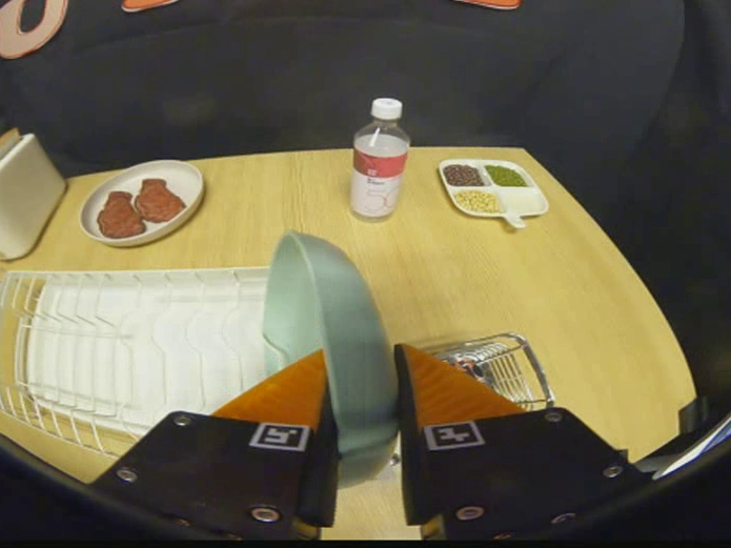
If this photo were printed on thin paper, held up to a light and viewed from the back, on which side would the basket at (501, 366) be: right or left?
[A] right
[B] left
[B]
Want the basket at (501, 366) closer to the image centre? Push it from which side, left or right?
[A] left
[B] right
[B]
